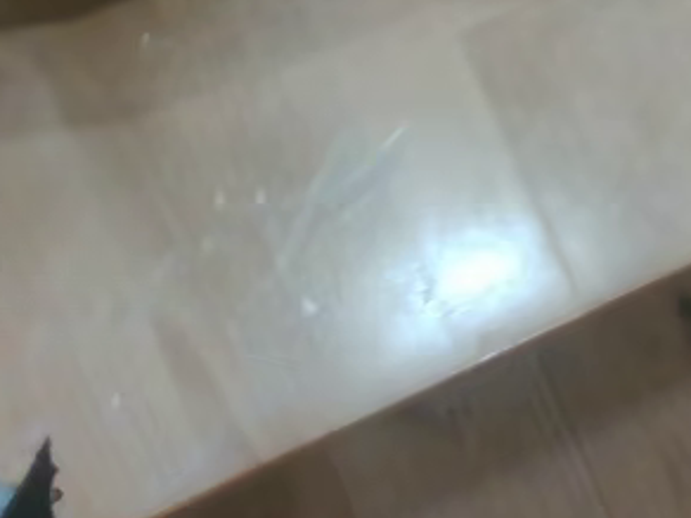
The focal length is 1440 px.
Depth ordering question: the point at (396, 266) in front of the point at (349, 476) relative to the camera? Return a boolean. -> true
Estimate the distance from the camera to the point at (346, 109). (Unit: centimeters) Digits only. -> 47.5
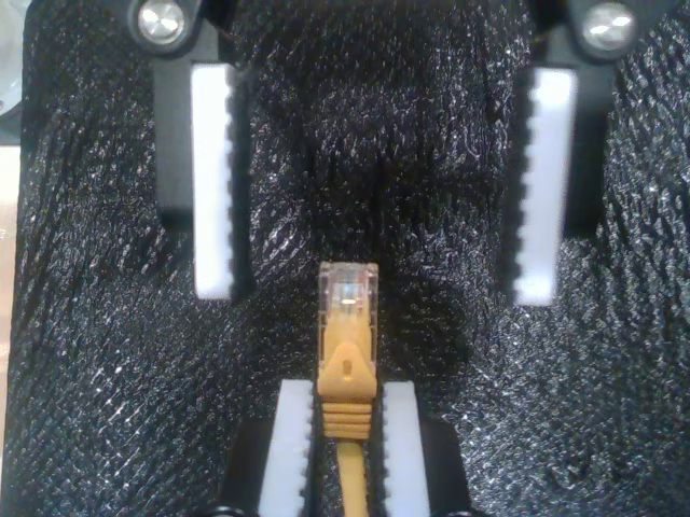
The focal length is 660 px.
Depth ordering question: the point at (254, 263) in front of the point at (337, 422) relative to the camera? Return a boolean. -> false
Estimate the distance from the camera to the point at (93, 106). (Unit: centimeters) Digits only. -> 42.6
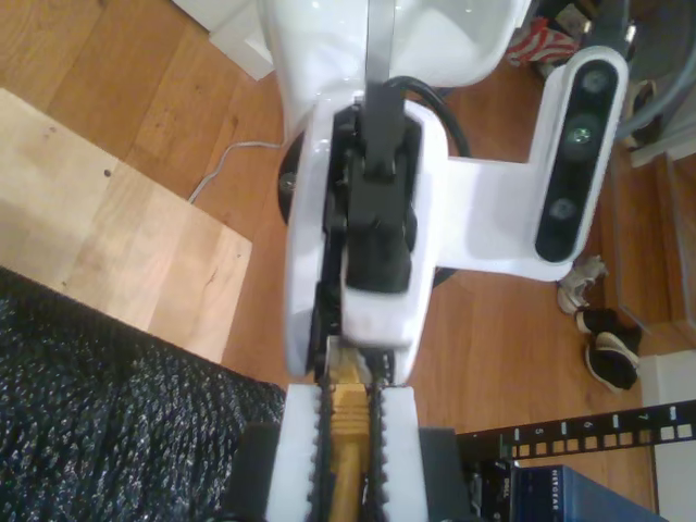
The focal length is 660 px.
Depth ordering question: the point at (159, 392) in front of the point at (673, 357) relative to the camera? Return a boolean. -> true
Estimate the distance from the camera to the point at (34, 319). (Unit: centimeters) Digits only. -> 46.6
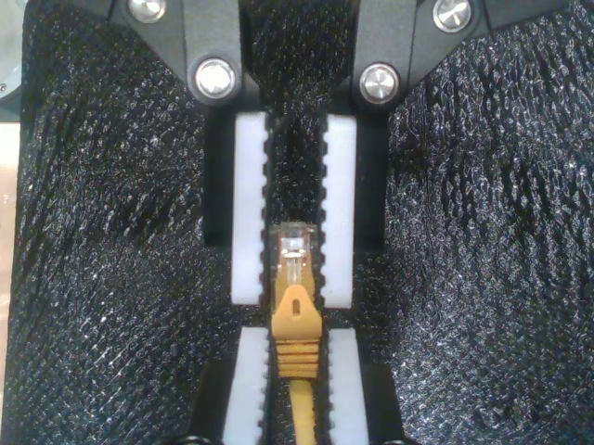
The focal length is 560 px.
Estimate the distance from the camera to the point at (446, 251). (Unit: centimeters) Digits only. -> 38.9
